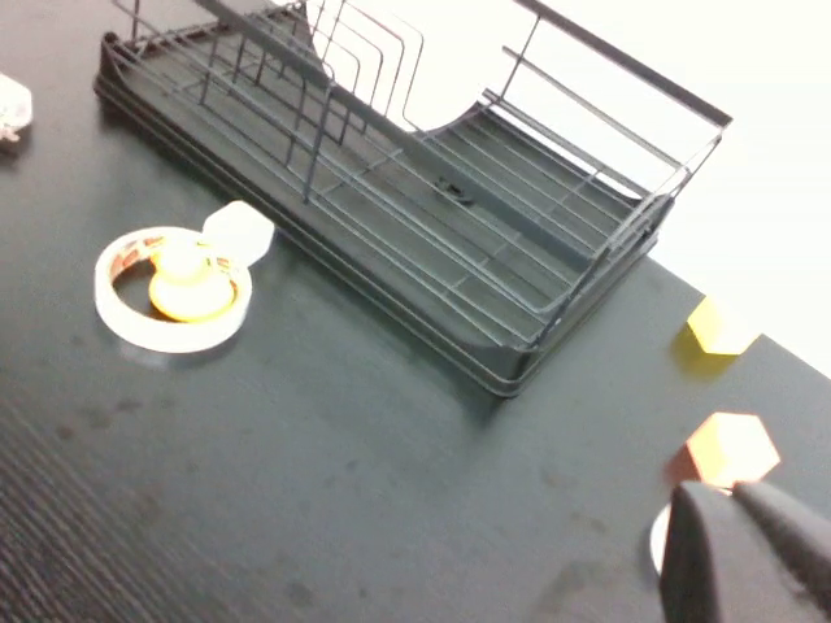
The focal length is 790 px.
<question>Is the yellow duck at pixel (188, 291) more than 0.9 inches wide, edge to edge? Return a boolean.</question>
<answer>true</answer>
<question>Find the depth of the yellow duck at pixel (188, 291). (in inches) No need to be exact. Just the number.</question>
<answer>20</answer>
